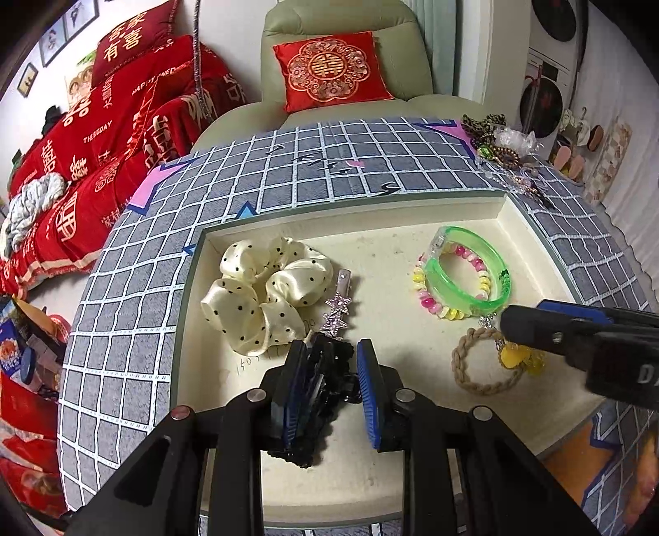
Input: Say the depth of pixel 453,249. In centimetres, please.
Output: Approximately 19.5 centimetres.
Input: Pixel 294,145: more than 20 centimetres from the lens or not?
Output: Yes.
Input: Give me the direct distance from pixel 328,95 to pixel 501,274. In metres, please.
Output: Approximately 0.902 metres.
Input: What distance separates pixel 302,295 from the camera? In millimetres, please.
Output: Approximately 162 millimetres.
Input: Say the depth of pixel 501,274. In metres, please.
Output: Approximately 0.171 metres.
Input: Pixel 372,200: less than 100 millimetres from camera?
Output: No.
